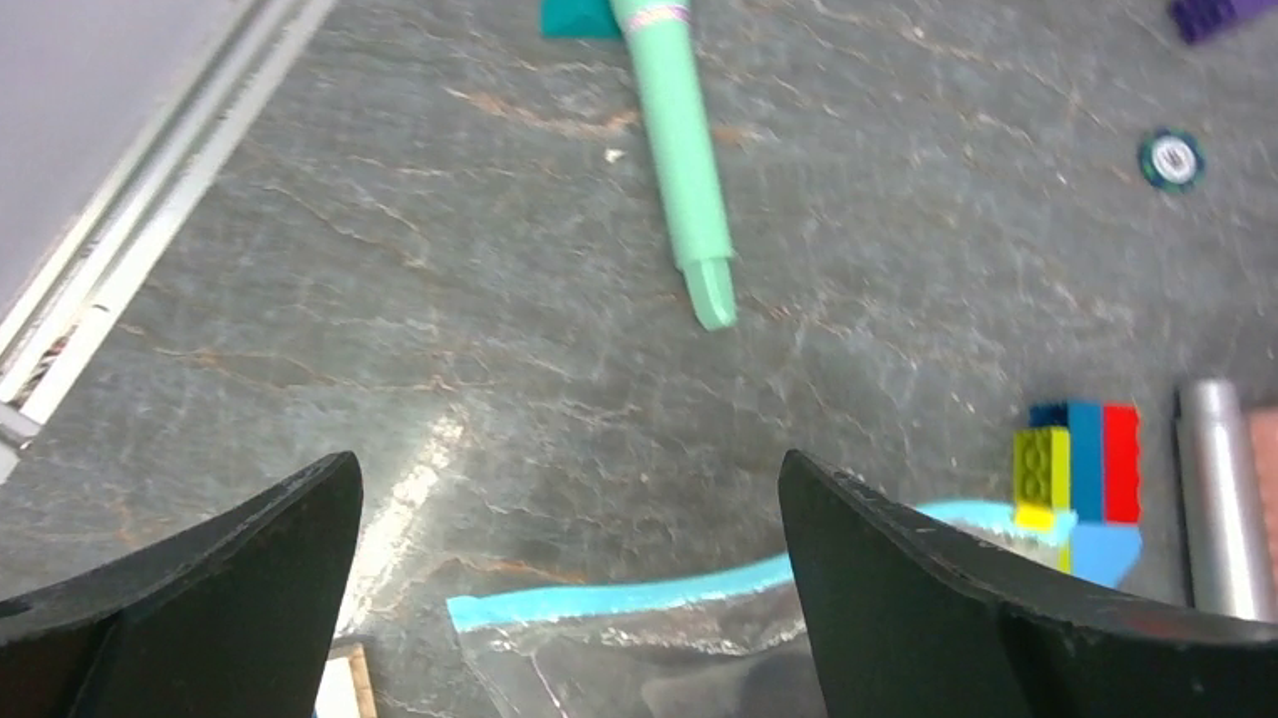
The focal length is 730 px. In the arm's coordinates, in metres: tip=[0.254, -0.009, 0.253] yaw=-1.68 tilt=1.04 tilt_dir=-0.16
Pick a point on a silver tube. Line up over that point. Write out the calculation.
Silver tube: pixel (1231, 576)
Going straight down, the gripper lands at: (539, 485)
Gap right in the picture ≈ 0.366 m
Gap up in the picture ≈ -0.052 m
Picture right, in the arm's axes = (cos(yaw), sin(yaw)) = (cos(-1.68), sin(-1.68)) = (-0.109, -0.994)
Picture up, in the arm's axes = (-sin(yaw), cos(yaw)) = (0.994, -0.109)
Move = gap right * picture right + gap up * picture up = 0.366 * (-0.109, -0.994) + (-0.052) * (0.994, -0.109) = (-0.092, -0.358) m
Goal = tip + move = (0.254, -0.009) + (-0.092, -0.358) = (0.162, -0.367) m
Distance to move = sqrt((-0.092)^2 + (-0.358)^2) = 0.370 m
Lined up already (within 0.02 m)? 0.370 >= 0.02, so no
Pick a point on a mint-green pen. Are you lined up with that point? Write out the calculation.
Mint-green pen: pixel (669, 96)
Going straight down, the gripper lands at: (539, 485)
Gap right in the picture ≈ 0.068 m
Gap up in the picture ≈ 0.206 m
Picture right, in the arm's axes = (cos(yaw), sin(yaw)) = (cos(-1.68), sin(-1.68)) = (-0.109, -0.994)
Picture up, in the arm's axes = (-sin(yaw), cos(yaw)) = (0.994, -0.109)
Move = gap right * picture right + gap up * picture up = 0.068 * (-0.109, -0.994) + 0.206 * (0.994, -0.109) = (0.197, -0.090) m
Goal = tip + move = (0.254, -0.009) + (0.197, -0.090) = (0.451, -0.099) m
Distance to move = sqrt(0.197^2 + (-0.090)^2) = 0.217 m
Lined up (within 0.02 m)? 0.217 >= 0.02, so no
